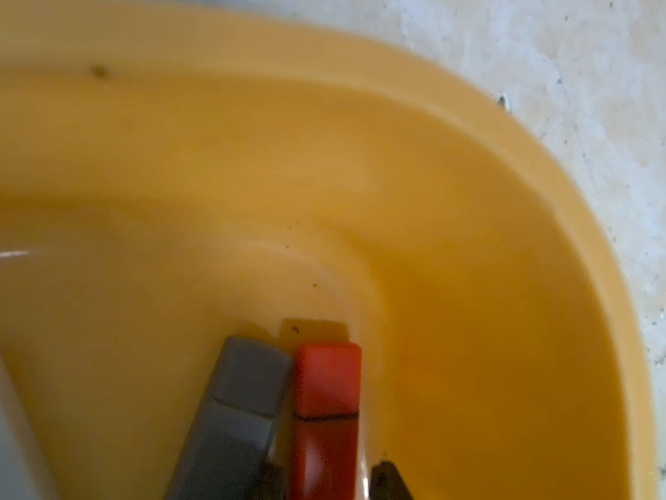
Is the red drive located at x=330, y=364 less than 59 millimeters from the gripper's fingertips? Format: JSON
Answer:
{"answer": true}
